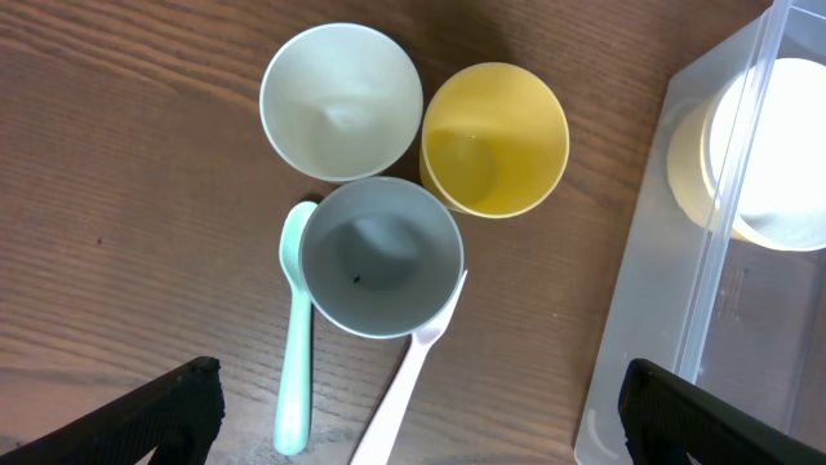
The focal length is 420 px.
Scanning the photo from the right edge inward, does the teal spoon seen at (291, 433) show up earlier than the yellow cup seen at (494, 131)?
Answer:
no
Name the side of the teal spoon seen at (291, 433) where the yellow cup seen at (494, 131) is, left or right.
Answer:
right
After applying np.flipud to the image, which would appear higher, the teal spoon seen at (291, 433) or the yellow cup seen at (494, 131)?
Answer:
the teal spoon
